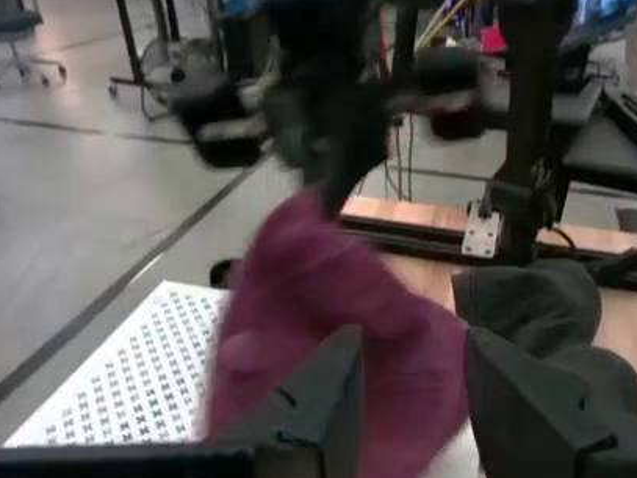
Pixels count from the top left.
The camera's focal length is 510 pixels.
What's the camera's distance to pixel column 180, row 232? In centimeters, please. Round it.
256
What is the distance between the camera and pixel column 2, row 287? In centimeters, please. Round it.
227
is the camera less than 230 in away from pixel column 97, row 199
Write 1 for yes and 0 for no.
1
